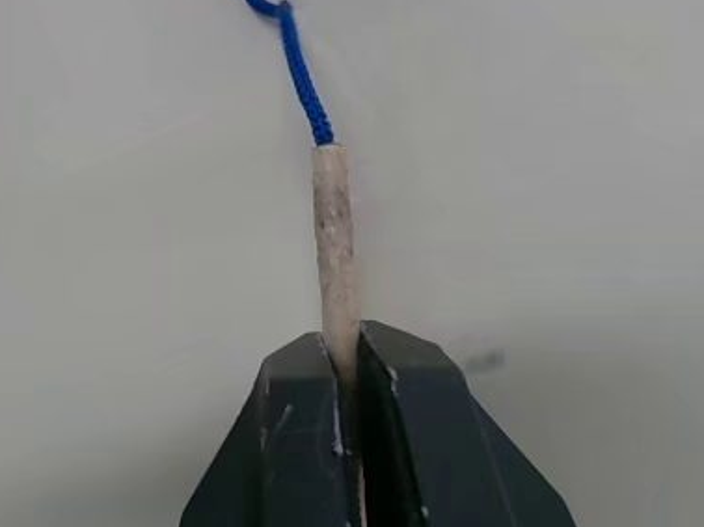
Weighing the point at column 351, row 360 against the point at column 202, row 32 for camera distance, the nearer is the point at column 351, row 360.
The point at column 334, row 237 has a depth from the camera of 10.5cm.
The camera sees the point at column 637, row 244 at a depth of 11.3cm.
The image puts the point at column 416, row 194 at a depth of 11.3cm.
